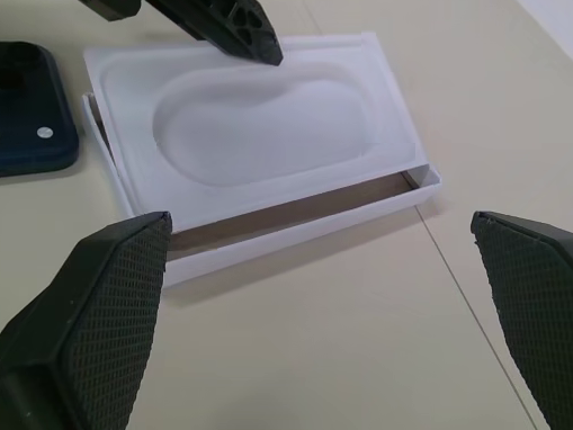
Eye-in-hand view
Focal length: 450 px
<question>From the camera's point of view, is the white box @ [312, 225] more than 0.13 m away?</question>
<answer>yep</answer>
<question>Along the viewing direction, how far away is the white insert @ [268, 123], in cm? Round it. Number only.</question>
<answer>23</answer>
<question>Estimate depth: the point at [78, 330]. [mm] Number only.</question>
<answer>60</answer>
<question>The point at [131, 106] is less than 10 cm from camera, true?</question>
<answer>nope</answer>
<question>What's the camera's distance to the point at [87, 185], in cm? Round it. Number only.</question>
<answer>20</answer>
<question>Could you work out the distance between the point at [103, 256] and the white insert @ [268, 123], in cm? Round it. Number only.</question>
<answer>17</answer>
